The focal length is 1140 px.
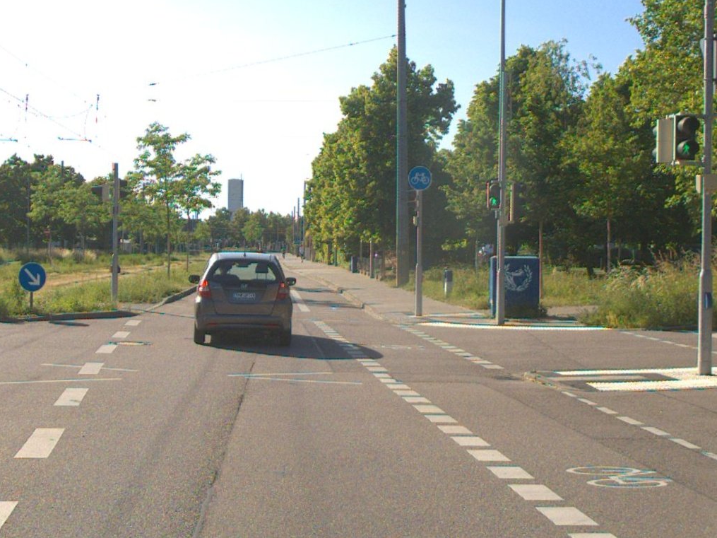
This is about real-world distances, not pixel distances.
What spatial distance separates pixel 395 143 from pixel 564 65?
9747 mm

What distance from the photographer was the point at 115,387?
515 inches

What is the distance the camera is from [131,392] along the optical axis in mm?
12758

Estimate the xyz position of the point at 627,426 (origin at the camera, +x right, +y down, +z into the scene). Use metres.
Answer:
(2.48, 1.39, 10.74)

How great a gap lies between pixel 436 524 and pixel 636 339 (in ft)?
48.7

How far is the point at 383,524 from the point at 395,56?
164 ft

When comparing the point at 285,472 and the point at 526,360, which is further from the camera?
the point at 526,360

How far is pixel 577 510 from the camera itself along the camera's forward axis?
705 cm

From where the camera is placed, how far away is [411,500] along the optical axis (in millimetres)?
7236

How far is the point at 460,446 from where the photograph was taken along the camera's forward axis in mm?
9343

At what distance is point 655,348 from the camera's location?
19097 mm

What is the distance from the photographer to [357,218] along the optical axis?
5644 cm

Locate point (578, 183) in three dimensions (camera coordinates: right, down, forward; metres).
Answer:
(6.44, -2.40, 33.89)

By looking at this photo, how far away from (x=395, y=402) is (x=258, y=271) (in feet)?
21.8

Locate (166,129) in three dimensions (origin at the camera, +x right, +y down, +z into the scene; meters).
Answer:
(-7.47, -5.18, 44.02)

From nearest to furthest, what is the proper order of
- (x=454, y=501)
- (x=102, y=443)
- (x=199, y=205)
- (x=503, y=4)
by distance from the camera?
(x=454, y=501) → (x=102, y=443) → (x=503, y=4) → (x=199, y=205)

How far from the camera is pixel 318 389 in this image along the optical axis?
13351 mm

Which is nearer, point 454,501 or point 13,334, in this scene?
point 454,501

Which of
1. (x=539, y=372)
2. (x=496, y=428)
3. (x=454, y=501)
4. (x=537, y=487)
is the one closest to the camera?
(x=454, y=501)

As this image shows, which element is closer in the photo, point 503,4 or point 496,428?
point 496,428

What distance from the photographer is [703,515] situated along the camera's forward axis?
703 cm

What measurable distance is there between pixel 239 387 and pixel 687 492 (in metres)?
6.77

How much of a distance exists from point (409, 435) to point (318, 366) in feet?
21.1
